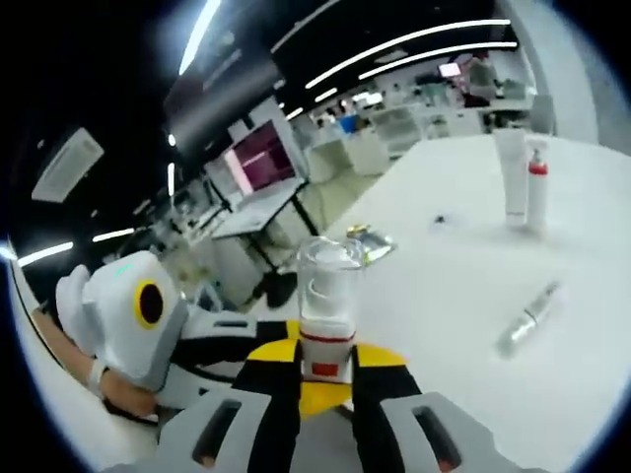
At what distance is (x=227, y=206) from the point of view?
4.405 feet

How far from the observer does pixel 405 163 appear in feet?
2.547

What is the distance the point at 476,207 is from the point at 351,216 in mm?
348

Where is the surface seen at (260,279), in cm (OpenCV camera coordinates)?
(-59.4, 28.3, 176.1)

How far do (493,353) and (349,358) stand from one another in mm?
208

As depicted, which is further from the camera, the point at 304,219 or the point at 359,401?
the point at 304,219

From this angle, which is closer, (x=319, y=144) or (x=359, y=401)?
(x=359, y=401)

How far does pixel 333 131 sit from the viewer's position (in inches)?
111.90

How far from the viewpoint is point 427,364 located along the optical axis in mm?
206

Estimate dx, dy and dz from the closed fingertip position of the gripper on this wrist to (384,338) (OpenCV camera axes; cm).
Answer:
(6.6, 7.3, 13.9)

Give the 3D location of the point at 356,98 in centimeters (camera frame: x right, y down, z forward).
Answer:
(67.3, -359.7, 407.7)

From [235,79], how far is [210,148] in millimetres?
297

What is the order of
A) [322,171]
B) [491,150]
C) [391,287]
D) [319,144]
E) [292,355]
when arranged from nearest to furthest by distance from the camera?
[292,355]
[391,287]
[491,150]
[319,144]
[322,171]

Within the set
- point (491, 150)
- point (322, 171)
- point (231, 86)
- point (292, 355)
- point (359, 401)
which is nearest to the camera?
point (359, 401)

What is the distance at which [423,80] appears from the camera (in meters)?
3.139

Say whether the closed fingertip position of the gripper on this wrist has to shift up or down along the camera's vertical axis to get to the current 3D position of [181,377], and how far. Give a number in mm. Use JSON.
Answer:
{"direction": "down", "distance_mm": 24}

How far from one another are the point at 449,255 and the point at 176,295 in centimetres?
37.7

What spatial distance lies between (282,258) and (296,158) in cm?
149.5

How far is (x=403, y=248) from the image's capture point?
1.294 ft

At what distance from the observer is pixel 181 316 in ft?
0.379

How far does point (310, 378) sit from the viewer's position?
10.0cm

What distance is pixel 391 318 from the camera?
0.287m

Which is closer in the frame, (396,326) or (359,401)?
(359,401)

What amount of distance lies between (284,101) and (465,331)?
17.527 ft

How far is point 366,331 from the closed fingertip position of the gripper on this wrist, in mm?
182

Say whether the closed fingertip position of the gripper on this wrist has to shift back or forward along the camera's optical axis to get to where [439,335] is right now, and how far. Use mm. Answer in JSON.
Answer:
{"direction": "forward", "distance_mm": 100}

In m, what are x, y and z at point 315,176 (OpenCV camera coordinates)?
(-0.236, -1.237, 3.533)
